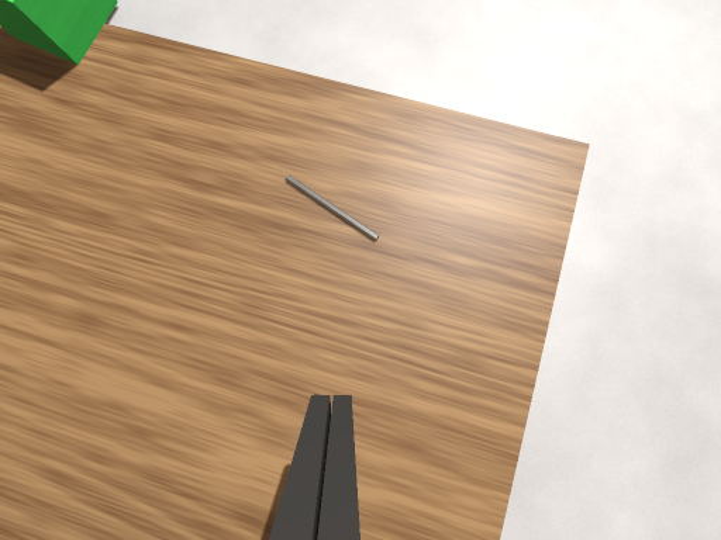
i need the depth for the point at (x=375, y=390)
182 mm

What depth does the camera see the point at (x=534, y=513) at?
173 mm

In this picture, how far from the camera is the point at (x=565, y=360)?
183 mm

Is the point at (x=402, y=442) more distant from the camera than 98 mm? True or false?
true

what depth is the point at (x=118, y=2) at
226 mm

Now find how far the point at (x=455, y=234) is from the point at (x=534, y=513).
119 mm

If I'm looking through this camera, how far away is the point at (x=455, y=234)?
193 mm

